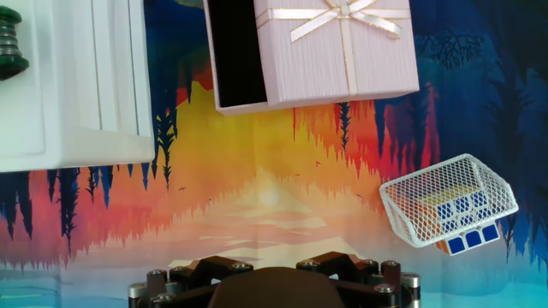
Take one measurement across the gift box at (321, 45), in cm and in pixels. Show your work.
Real span ≈ 19.8 cm
Edge pixels: (211, 57), (412, 37)
Apparent span = sqrt((412 - 211)^2 + (57 - 37)^2) = 202 px
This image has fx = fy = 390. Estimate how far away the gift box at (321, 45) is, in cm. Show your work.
Depth = focal length * real span / apparent span = 390 * 19.8 / 202 = 38.2 cm
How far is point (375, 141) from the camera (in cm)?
44.4
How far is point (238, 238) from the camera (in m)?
0.444
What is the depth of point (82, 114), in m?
0.284
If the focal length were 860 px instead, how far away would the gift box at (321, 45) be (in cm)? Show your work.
Depth = focal length * real span / apparent span = 860 * 19.8 / 202 = 84.3 cm
